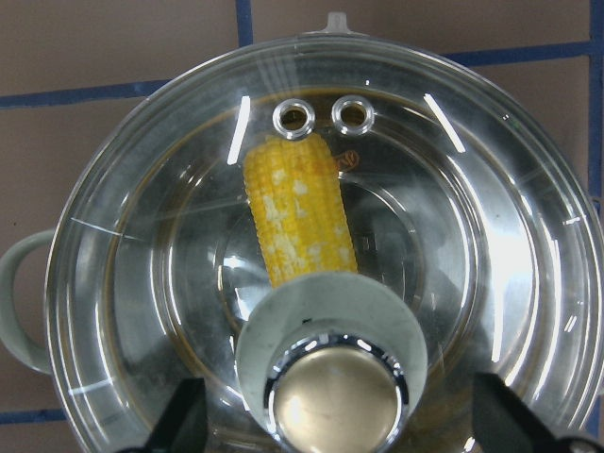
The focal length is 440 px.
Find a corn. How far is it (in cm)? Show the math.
Pixel: (293, 184)
Opposite edges: (253, 216), (341, 198)
Size in the image = √((341 − 253)² + (216 − 198)²) = 90 px
Real size ≈ 4.8 cm
Depth = focal length × real size ÷ size in the image = 440 × 4.8 ÷ 90 = 23.5 cm
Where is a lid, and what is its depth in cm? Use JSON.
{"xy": [468, 214], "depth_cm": 24.9}
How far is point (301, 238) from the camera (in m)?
0.224
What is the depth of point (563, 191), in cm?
18.6
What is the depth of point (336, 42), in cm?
18.2
